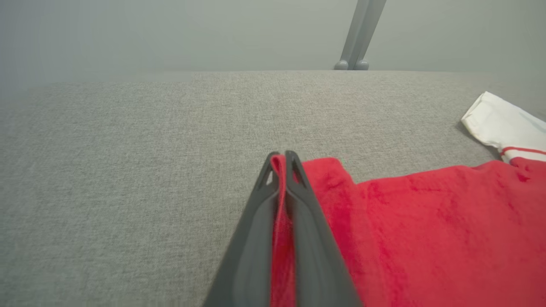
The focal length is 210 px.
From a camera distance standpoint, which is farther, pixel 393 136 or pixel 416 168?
pixel 393 136

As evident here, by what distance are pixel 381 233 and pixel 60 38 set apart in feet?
2.203

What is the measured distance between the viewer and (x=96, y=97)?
0.214 m

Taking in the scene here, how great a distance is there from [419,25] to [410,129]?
51.1 cm

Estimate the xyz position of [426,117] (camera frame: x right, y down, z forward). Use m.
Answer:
(0.162, -0.030, 0.216)

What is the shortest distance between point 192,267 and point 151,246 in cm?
2.9

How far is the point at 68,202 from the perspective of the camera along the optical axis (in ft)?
0.437

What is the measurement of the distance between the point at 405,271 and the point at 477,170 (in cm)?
10.7

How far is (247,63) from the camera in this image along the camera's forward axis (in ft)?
1.783

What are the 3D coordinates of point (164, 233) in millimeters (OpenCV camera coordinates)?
(-66, 54, 123)

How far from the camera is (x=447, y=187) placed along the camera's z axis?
0.149 meters

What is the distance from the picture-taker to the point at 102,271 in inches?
4.27

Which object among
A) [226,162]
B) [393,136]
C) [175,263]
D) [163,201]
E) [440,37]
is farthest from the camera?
[440,37]

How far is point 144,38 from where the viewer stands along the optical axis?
1.500 ft

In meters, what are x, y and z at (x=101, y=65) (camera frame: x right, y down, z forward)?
(-0.417, -0.193, 0.484)

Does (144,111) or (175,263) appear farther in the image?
(144,111)

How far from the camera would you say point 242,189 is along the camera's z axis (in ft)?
0.477

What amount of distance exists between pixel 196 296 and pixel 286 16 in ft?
1.739

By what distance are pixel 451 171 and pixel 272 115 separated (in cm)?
15.4

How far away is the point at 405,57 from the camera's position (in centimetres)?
59.6

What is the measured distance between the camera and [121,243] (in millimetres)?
118

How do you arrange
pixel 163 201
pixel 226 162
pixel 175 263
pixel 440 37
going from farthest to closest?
pixel 440 37 > pixel 226 162 > pixel 163 201 > pixel 175 263

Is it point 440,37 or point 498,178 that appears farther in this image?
point 440,37
